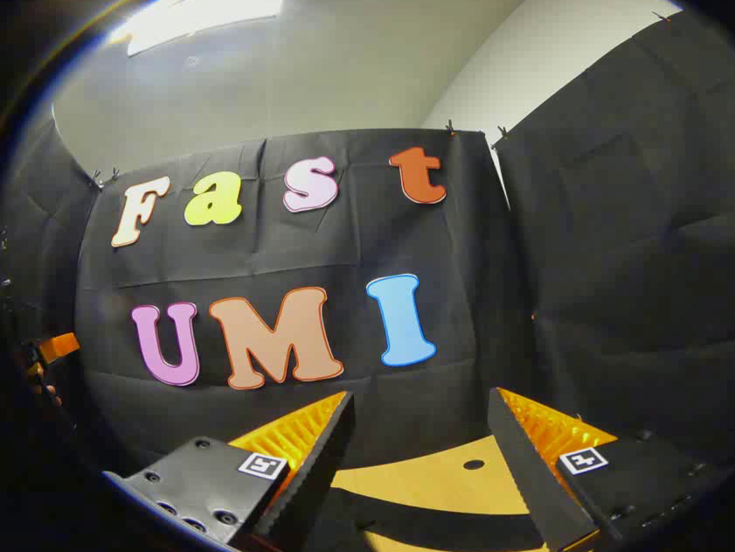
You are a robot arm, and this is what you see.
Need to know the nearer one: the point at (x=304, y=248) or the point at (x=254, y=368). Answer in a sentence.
Between the point at (x=304, y=248) and the point at (x=254, y=368), the one more in the foreground is the point at (x=254, y=368).

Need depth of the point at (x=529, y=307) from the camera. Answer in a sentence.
The point at (x=529, y=307) is at a depth of 113.8 cm.

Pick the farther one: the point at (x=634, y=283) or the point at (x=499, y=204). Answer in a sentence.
Of the point at (x=634, y=283) and the point at (x=499, y=204), the one with the larger depth is the point at (x=499, y=204).

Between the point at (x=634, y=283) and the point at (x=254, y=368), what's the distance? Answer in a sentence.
Taking depth into account, the point at (x=634, y=283) and the point at (x=254, y=368) are 129.2 cm apart.

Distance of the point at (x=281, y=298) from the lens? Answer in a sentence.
The image puts the point at (x=281, y=298) at a depth of 92.2 cm.

